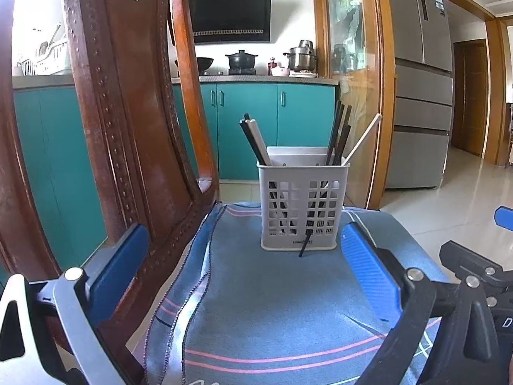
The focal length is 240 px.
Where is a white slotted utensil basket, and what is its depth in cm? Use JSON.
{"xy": [302, 208], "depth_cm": 36.2}
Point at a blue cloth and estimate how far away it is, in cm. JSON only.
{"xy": [281, 314], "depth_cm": 24.8}
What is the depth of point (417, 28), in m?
1.207
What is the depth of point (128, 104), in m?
0.227
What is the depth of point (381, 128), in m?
0.991
